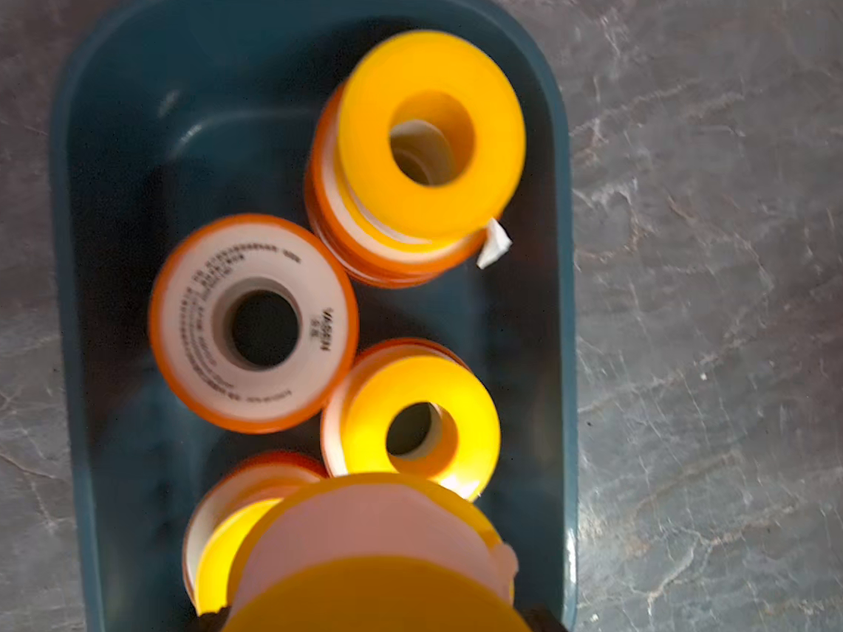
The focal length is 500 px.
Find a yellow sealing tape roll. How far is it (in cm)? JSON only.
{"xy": [405, 371], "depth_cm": 17.8}
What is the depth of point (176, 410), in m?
0.217
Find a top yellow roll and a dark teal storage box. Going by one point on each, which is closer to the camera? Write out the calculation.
Top yellow roll: at (425, 86), depth ≈ 15.2 cm
Dark teal storage box: at (204, 73), depth ≈ 18.6 cm
Comparison: 15.2 < 18.6
Closer: top yellow roll
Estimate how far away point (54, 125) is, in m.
0.149
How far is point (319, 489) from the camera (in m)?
0.084
